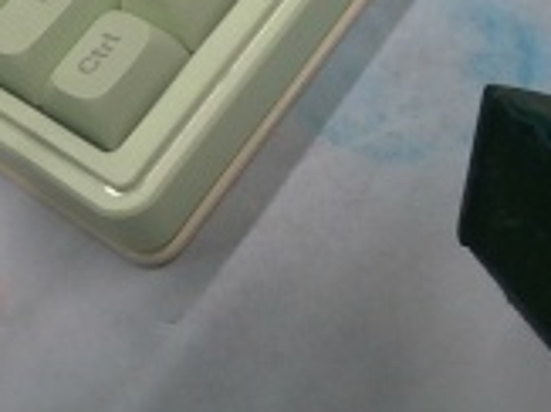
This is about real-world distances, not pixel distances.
Please compute the straight-line distance between point (292, 48) and point (8, 309). Answer: about 0.073 m
Check: point (157, 400) nearer than 0.17 m to camera? Return a boolean. Answer: true
How far away does point (454, 400) sit from the point where this was shot? Answer: about 0.119 m
Is the separation between point (72, 376) and the camera under 0.3 m? Return a boolean. Answer: true
